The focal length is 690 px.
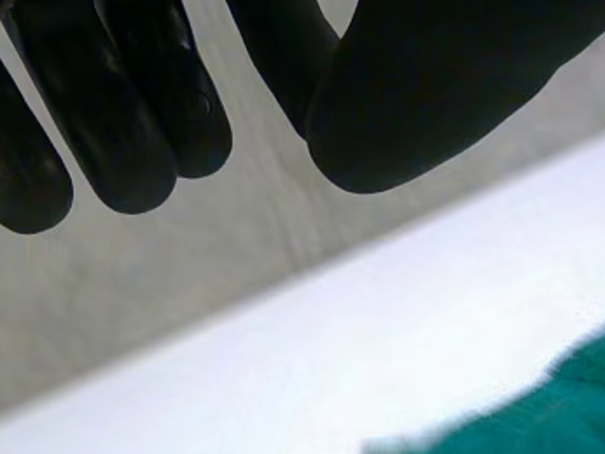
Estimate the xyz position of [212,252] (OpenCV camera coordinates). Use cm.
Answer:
(-8.8, 2.5, 66.4)

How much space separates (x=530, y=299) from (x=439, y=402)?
0.421 feet

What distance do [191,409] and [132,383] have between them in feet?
0.339

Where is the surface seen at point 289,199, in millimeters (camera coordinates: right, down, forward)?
(-14, -27, 689)

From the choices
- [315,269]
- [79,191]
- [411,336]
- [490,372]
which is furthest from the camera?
[315,269]

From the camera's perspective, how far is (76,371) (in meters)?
0.625

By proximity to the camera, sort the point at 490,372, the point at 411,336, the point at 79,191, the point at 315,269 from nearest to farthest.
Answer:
the point at 490,372
the point at 411,336
the point at 79,191
the point at 315,269

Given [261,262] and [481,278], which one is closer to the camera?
[481,278]

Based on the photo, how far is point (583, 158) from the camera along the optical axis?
0.779 meters

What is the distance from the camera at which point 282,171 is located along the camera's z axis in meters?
0.682

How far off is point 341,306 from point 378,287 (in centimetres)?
4.0

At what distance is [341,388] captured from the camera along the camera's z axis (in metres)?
0.471

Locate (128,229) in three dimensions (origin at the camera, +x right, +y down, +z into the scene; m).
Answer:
(-0.162, 0.002, 0.626)

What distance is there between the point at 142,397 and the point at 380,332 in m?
0.200

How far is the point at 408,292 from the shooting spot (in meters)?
0.587

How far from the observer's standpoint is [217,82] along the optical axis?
64.1 cm

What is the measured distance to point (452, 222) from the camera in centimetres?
71.7

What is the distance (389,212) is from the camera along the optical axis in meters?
0.738

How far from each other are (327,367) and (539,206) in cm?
29.6

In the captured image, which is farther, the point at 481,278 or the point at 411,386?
the point at 481,278

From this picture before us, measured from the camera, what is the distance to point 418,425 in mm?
408

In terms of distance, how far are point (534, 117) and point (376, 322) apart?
36.9 centimetres
